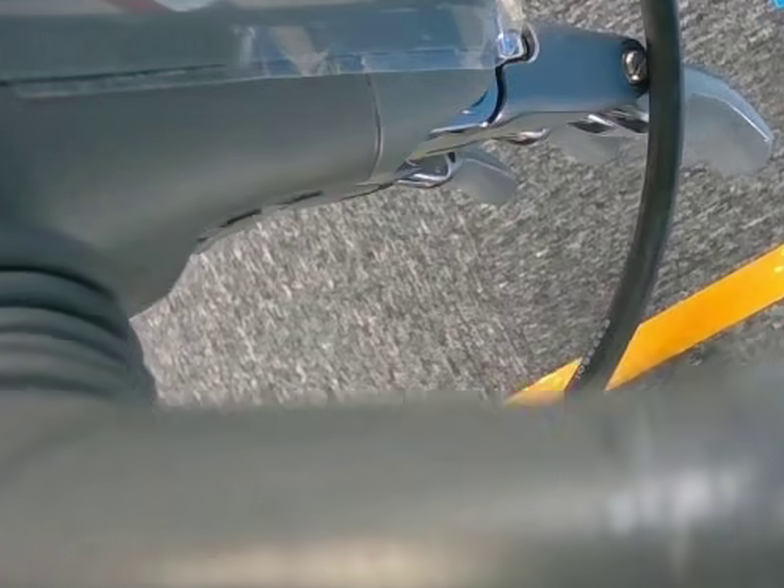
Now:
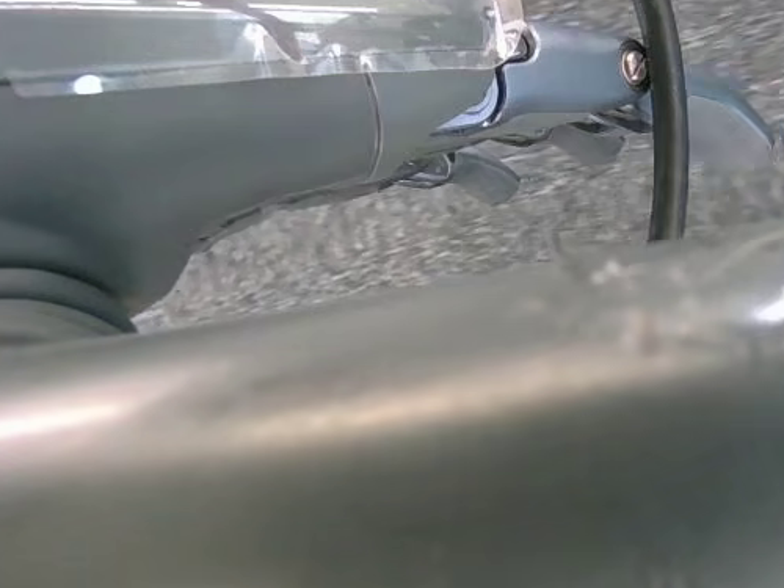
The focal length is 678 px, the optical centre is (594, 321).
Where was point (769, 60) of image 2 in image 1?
out of view
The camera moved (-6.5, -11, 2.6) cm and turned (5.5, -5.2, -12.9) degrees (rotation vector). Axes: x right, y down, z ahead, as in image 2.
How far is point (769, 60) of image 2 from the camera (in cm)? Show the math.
In image 1: out of view, so can't triangulate
Depth: about 69.4 cm
